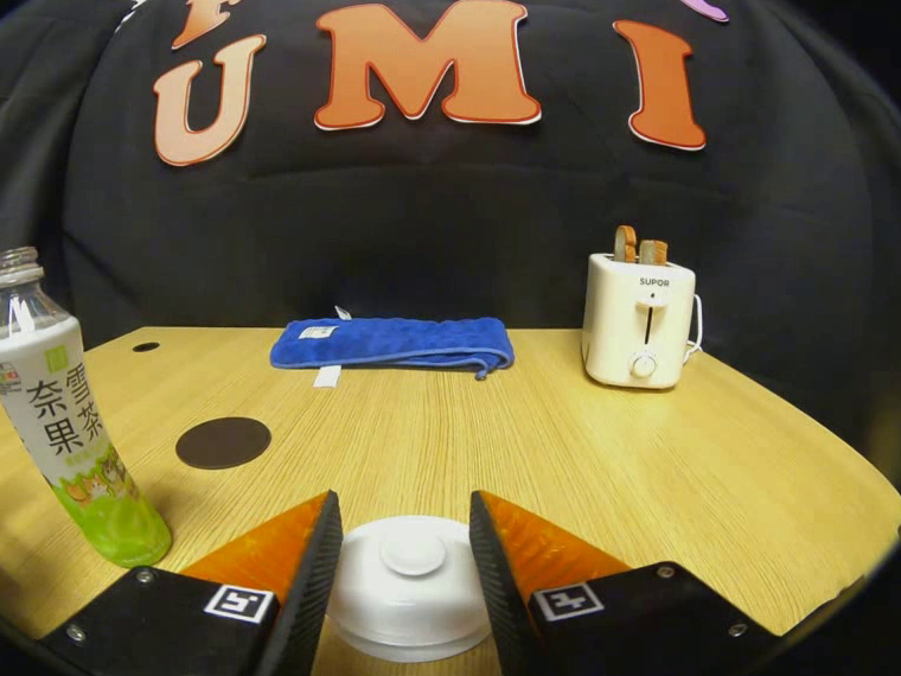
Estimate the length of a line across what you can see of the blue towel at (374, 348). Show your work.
Physical span ~ 38.5 cm
Opposite edges: (272, 348), (511, 348)
Span in pixels = 511 - 272 = 239 px
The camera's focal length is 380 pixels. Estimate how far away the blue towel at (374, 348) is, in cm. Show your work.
Depth = focal length * physical span / span in pixels = 380 * 38.5 / 239 = 61.2 cm
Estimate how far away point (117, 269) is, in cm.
77.0
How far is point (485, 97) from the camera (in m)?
0.540
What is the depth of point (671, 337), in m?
0.388
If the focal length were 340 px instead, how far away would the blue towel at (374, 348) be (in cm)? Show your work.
Depth = focal length * physical span / span in pixels = 340 * 38.5 / 239 = 54.8 cm
